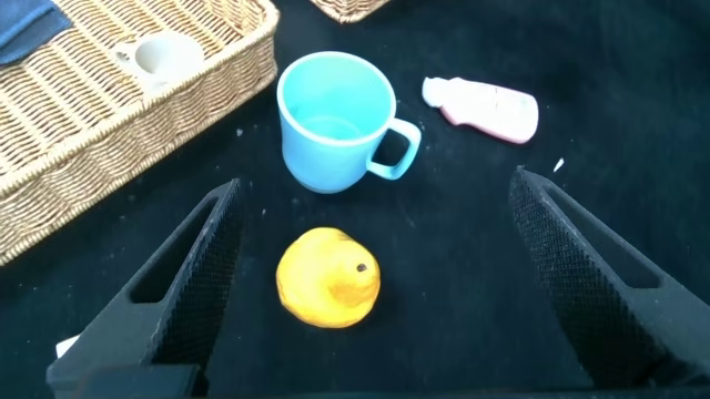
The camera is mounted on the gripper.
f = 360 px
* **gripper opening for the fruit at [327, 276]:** 70mm.
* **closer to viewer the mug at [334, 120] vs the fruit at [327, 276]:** The fruit.
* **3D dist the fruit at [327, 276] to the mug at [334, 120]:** 150mm.
